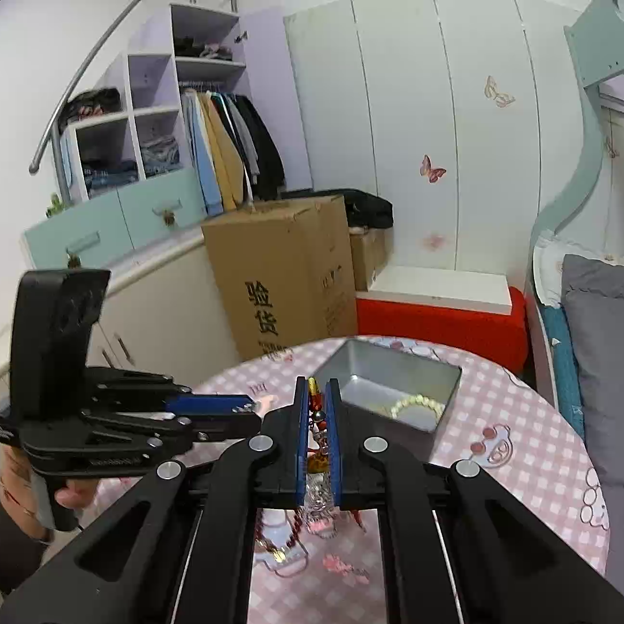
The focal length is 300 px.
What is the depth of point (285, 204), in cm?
104.0
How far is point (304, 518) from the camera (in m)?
0.229
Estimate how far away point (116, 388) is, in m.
0.164
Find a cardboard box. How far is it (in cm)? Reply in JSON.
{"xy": [282, 267], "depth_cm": 92.0}
